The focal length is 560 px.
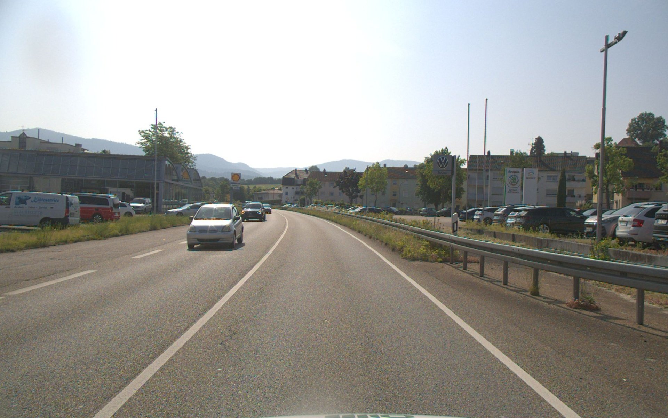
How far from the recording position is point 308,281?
38.0 ft

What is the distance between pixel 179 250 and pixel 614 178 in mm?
72308

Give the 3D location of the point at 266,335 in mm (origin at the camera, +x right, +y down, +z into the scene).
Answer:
(-856, 1459, 6598)

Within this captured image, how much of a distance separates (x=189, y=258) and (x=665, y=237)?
45.1 feet

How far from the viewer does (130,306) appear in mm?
8709

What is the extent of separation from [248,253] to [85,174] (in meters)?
58.4

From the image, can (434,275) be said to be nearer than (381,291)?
No

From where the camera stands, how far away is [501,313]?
27.1ft

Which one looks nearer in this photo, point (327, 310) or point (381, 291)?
point (327, 310)

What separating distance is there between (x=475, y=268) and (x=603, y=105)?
6862 mm

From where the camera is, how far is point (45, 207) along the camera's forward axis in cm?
2776

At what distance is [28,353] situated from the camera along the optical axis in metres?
5.87

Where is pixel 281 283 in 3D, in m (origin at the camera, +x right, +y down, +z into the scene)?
(-1.15, 1.47, 11.16)

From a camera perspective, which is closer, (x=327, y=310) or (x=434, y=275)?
(x=327, y=310)

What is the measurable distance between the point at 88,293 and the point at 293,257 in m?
7.69

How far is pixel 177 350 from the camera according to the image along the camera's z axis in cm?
590

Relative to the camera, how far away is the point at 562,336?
6807 millimetres

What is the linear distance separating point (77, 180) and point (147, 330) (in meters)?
68.6

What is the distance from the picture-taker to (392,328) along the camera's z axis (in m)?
7.11

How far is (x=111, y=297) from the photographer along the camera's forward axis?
31.0 feet

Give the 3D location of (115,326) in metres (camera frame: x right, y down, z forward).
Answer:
(-2.85, 1.47, 7.16)

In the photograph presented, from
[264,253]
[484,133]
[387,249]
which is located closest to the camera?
[264,253]

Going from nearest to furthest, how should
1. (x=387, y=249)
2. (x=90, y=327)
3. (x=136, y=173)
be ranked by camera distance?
(x=90, y=327) < (x=387, y=249) < (x=136, y=173)
